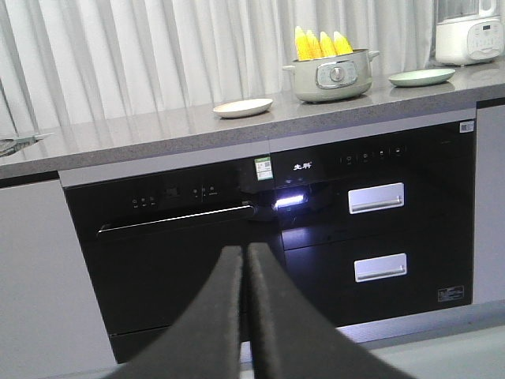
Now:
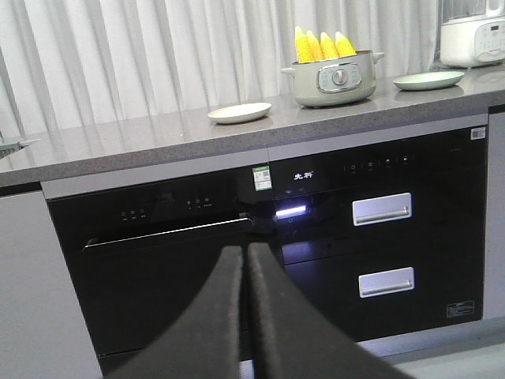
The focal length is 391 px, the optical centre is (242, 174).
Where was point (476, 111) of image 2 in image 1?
[465, 106]
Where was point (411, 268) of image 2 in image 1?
[404, 254]
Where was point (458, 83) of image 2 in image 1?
[449, 79]
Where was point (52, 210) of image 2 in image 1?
[68, 197]
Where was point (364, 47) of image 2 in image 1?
[362, 46]
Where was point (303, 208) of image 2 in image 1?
[301, 197]
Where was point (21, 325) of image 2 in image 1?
[38, 306]
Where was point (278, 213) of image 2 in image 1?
[278, 202]
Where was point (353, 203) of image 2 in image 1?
[349, 192]
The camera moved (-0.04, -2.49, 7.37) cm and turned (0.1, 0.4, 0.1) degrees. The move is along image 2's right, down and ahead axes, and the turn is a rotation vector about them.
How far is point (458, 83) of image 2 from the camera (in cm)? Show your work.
In image 1: (449, 79)
Lens distortion: small
With the camera's turn undone = (449, 79) rotated by (-0.1, -0.4, -0.1) degrees = (445, 80)
Shift in x = 445 - 458 = -13 px
Pixels from centre = 445 - 242 = 203 px
Depth = (focal length * move right - pixels from centre * move ahead) / shift = (391 * (-0.04) - 203 * 7.37) / (-13) = (-15.64 - 1496.11) / (-13) = -1511.75 / (-13) = 116.3 cm
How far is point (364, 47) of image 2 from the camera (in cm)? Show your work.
In image 1: (362, 46)
Lens distortion: small
With the camera's turn undone = (362, 46) rotated by (-0.1, -0.4, -0.1) degrees = (359, 47)
Shift in x = 359 - 364 = -5 px, too small to triangulate
Estimated depth: about 157.9 cm
